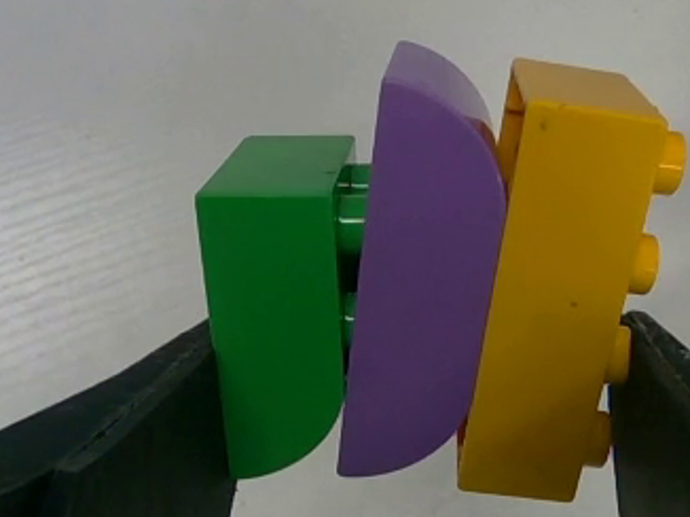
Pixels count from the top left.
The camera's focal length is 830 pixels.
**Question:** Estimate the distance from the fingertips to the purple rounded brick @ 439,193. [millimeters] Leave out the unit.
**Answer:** 46

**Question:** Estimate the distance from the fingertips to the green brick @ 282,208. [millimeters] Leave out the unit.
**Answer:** 47

